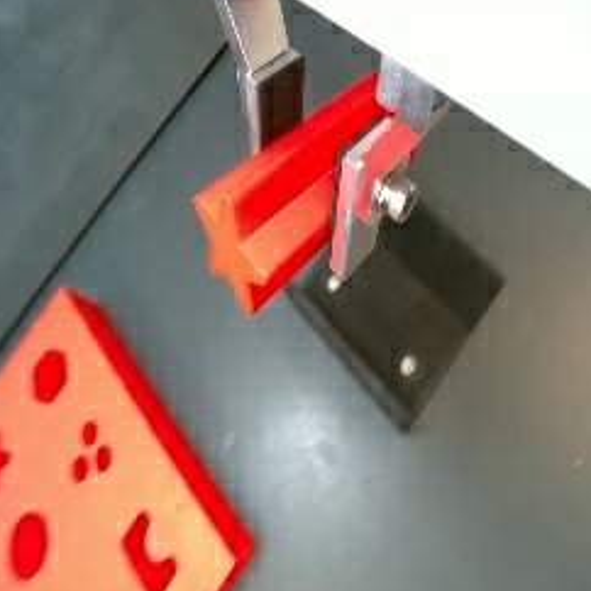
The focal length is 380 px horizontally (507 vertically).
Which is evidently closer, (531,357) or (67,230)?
(531,357)

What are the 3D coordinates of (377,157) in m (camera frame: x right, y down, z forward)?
(0.023, -0.029, 0.108)

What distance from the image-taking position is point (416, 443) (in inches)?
11.30

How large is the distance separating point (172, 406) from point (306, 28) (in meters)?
0.31

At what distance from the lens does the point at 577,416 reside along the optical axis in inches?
10.59

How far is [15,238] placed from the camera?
0.37 metres

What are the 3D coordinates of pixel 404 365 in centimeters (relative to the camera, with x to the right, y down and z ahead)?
(8.1, 3.9, 28.9)

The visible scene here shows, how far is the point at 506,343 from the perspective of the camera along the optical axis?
0.947 feet

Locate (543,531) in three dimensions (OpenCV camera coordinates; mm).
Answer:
(166, 118, 259)

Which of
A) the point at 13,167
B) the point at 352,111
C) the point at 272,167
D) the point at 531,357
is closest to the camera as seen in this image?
the point at 272,167

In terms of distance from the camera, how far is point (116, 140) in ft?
1.26

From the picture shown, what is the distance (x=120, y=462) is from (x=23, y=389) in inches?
4.30

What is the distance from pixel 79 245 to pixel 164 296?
0.12 meters

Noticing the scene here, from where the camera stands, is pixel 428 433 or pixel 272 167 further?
pixel 428 433

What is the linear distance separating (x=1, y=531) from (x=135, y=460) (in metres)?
0.12

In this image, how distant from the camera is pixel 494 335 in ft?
0.96

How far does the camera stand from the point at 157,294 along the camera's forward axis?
1.189ft

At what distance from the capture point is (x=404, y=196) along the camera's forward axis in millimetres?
106

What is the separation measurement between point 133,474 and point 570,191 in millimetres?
372

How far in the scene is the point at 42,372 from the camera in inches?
12.62

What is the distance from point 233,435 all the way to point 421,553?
6.14 inches

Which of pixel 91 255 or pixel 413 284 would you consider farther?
pixel 91 255

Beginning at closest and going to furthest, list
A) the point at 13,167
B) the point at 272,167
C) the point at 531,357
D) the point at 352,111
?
the point at 272,167, the point at 352,111, the point at 531,357, the point at 13,167
